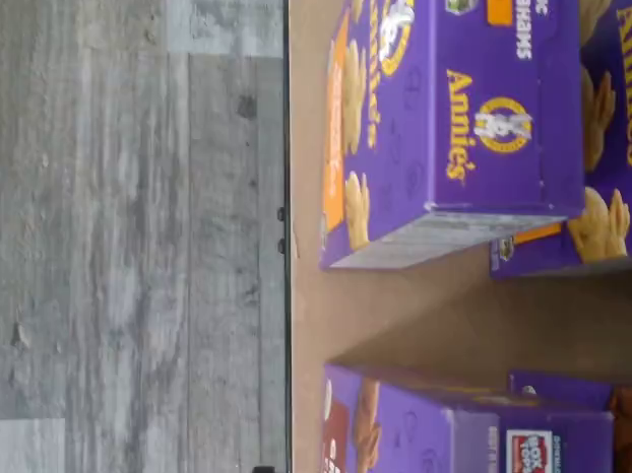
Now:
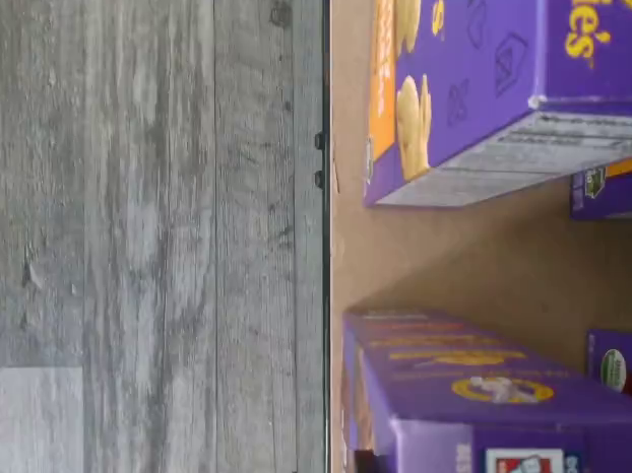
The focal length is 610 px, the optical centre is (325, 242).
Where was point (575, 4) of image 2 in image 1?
[452, 145]
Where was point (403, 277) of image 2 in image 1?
[354, 329]
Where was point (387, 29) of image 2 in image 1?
[336, 132]
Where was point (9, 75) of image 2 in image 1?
[6, 157]
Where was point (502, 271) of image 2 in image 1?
[435, 323]
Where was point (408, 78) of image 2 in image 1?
[353, 173]
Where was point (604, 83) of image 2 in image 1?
[471, 194]
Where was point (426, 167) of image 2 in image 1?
[366, 241]
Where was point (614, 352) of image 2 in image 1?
[528, 388]
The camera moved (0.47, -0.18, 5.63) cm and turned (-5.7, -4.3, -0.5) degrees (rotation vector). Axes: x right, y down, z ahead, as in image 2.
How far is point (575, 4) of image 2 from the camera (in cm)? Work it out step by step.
Same point in image 1: (452, 145)
Lens distortion: small
Corrected for the turn = (452, 145) rotated by (5.7, 4.3, 0.5) degrees = (505, 80)
Shift in y = 80 - 4 = 76 px
Pixels from centre = 80 - 242 = -162 px
Depth = (focal length × move down - pixels from centre × move ahead) / shift = (610 × (-0.18) - (-162) × 5.63) / 76 = (-109.8 - (-912.06)) / 76 = 802.26 / 76 = 10.6 cm
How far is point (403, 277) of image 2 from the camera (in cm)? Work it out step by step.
Same point in image 1: (354, 329)
Lens distortion: small
Corrected for the turn = (354, 329) rotated by (5.7, 4.3, 0.5) degrees = (399, 269)
Shift in y = 269 - 277 = -8 px, too small to triangulate
Depth by eye ≈ 30.6 cm
